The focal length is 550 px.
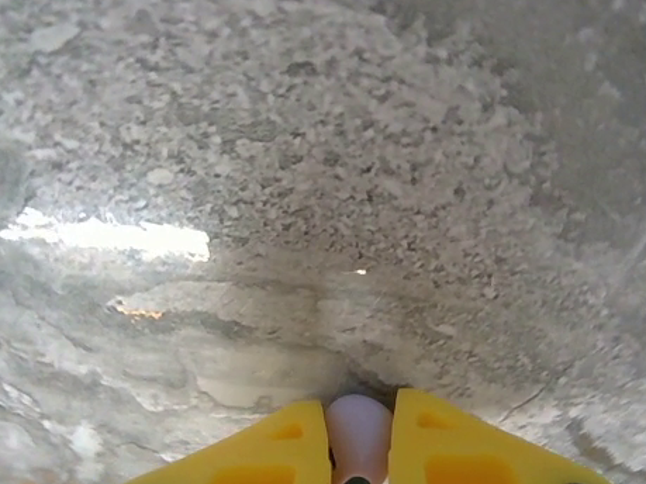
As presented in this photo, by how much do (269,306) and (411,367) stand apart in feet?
0.085

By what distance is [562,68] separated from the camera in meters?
0.064

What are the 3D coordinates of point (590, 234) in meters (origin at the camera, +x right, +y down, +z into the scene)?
(0.038, -0.001, 0.076)

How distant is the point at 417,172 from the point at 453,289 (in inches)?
0.80

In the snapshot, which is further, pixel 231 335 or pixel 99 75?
pixel 231 335

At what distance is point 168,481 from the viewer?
0.068 metres

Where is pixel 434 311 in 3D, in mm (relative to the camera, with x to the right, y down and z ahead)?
(17, 11, 84)

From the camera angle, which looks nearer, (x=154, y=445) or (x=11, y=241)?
(x=11, y=241)

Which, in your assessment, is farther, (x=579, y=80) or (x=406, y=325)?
(x=406, y=325)

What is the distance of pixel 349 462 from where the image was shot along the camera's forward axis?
8.6 cm

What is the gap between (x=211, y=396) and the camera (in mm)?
96

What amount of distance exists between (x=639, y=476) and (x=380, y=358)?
0.195 ft

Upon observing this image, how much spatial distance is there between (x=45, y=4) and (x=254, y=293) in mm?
46

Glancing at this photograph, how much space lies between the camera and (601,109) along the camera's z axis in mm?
66

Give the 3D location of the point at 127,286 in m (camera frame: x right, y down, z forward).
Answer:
(-0.029, 0.007, 0.084)

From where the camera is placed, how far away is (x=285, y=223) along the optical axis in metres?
0.077

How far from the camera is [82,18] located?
0.063 metres

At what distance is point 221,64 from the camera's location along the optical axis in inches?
2.58

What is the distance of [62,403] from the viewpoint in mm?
98
